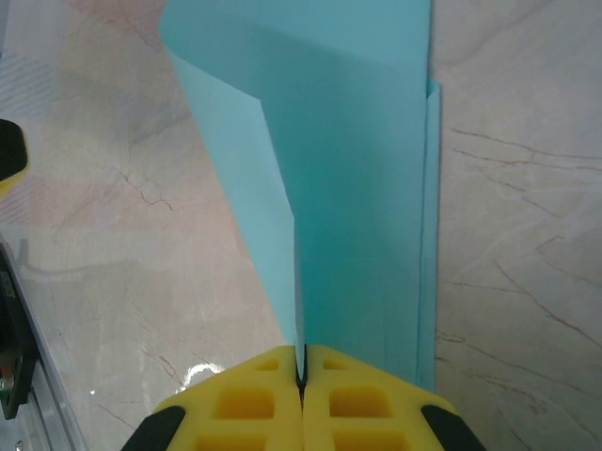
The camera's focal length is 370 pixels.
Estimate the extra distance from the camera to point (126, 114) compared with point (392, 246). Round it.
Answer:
0.11 metres
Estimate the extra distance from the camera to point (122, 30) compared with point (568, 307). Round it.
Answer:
0.15 metres
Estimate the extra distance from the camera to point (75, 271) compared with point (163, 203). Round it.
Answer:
0.07 metres
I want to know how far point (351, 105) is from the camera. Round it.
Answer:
0.10 metres
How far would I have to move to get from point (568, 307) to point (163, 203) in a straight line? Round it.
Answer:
0.15 metres
